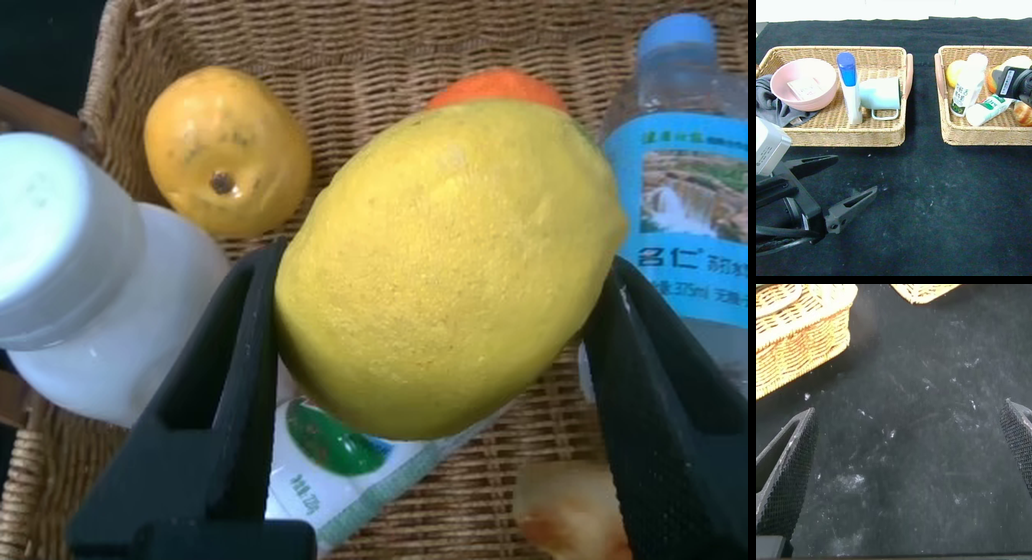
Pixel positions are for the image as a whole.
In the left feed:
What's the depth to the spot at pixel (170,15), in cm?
Estimated at 27.2cm.

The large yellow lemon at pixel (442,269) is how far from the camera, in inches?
Depth: 3.8in.

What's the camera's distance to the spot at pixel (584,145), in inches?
I'd estimate 4.1in.

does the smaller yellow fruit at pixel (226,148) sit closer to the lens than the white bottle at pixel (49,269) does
no

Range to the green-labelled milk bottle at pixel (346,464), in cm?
About 17.1cm.

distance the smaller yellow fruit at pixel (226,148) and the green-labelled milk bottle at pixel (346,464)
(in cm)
My estimate is 13.1cm.

